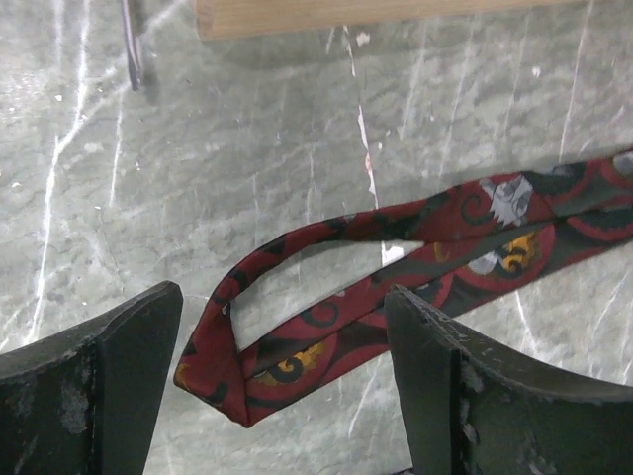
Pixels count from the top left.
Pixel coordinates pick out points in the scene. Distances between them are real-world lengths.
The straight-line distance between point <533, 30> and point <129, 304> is 279 millimetres.
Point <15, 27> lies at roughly 203 millimetres from the camera.
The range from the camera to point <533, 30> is 266 millimetres.
